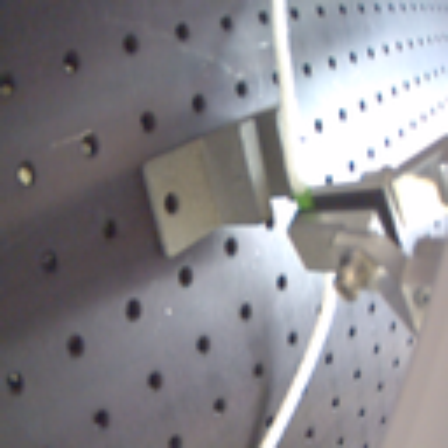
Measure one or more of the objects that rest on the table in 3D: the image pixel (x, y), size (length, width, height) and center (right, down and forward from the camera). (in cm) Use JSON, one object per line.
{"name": "metal bracket", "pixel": [208, 183], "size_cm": [3.5, 2.9, 2.8], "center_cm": [-0.7, -0.9, 13.8]}

